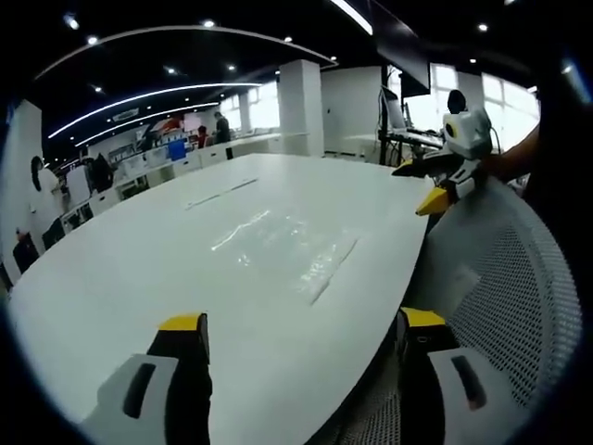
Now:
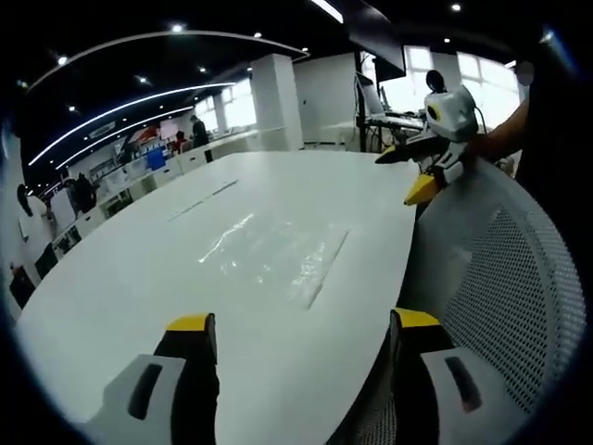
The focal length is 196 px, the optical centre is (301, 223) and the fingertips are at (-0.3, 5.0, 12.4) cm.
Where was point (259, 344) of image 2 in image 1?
[261, 336]
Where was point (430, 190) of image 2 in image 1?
[442, 202]
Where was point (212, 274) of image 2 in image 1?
[222, 265]
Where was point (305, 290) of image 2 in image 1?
[312, 286]
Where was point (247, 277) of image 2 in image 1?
[257, 272]
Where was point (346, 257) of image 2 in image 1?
[354, 261]
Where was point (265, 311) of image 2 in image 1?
[271, 303]
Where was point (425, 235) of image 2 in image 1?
[434, 246]
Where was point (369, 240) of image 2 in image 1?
[379, 246]
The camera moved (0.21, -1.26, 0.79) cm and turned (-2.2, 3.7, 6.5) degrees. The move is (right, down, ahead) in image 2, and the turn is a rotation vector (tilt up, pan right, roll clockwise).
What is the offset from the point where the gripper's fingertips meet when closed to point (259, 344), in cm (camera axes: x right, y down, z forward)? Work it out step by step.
Same point in image 1: (261, 336)
Lens distortion: too large to triangulate
Depth by eye: about 18.4 cm
Right of the camera: about -4.6 cm
Down from the camera: about 13.3 cm
Offset = (right, down, depth) - fingertips = (-4.6, 13.3, 18.4) - (-0.3, 5.0, 12.4) = (-4.3, 8.3, 6.0) cm
Would closing now pinch that exact spot? no
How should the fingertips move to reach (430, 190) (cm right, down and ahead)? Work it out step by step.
Same point in image 1: (442, 202)
Lens distortion: too large to triangulate
Depth by eye: about 20.2 cm
Right of the camera: about 15.9 cm
Down from the camera: about -4.1 cm
Offset = (right, down, depth) - fingertips = (15.9, -4.1, 20.2) - (-0.3, 5.0, 12.4) = (16.2, -9.1, 7.8) cm
Would closing now pinch that exact spot? no
